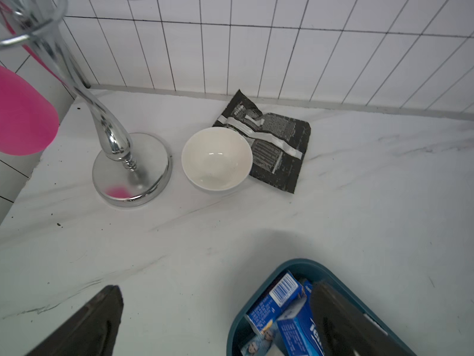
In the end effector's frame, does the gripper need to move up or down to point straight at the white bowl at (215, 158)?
down
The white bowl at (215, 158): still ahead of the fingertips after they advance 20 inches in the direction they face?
nope
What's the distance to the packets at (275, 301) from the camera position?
around 9.5 inches
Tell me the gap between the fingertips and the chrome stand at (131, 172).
around 12.3 inches
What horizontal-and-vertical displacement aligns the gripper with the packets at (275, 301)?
3.1 inches to the right, then 5.7 inches down
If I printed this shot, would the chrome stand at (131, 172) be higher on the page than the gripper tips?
yep
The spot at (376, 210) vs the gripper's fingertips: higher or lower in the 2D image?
higher
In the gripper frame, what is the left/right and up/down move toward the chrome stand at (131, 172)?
5.6 inches to the left, then 2.7 inches down
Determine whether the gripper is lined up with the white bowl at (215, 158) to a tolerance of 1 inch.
nope
